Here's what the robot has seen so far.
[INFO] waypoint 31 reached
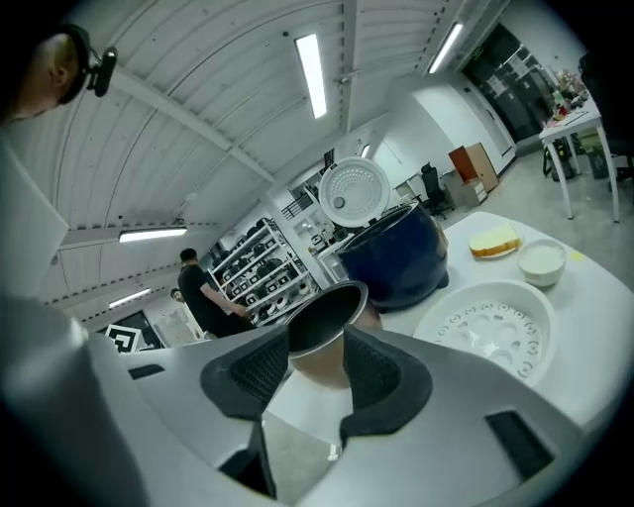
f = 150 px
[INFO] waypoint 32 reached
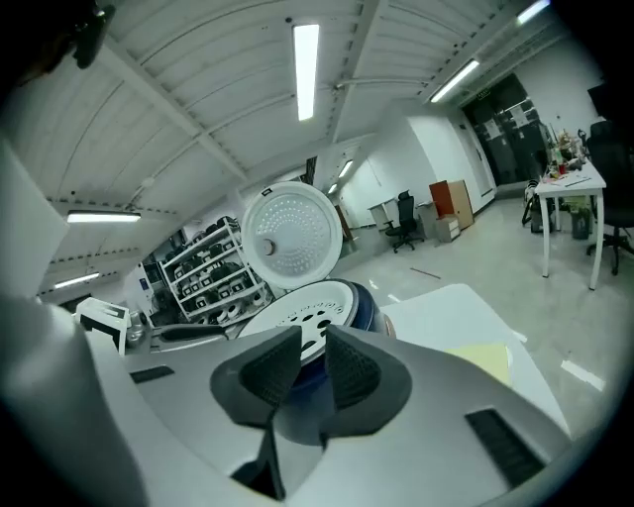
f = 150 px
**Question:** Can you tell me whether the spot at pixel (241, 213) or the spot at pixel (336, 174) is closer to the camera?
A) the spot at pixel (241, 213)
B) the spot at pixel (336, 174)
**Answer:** A

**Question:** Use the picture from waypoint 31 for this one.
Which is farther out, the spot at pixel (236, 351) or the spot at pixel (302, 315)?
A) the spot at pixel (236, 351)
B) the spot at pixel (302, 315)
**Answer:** B

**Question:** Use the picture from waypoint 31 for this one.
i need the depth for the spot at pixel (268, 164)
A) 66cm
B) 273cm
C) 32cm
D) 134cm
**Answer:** B

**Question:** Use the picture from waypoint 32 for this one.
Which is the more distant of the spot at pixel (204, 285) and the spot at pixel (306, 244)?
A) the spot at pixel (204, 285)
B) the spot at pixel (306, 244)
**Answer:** A

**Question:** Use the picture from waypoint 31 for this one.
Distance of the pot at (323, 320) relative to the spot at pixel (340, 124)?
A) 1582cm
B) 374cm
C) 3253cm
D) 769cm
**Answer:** B

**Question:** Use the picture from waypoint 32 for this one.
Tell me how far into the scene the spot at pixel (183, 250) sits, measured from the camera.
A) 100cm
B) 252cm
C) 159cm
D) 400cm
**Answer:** B

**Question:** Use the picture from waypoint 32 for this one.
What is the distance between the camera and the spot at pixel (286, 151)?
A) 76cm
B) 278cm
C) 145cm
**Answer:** B

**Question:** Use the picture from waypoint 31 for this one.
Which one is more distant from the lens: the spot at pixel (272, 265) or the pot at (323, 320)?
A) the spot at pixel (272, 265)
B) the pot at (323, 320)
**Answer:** A

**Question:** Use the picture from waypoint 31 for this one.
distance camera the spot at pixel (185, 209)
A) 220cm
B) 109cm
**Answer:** A

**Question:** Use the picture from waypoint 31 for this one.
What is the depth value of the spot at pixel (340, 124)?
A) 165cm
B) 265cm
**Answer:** B

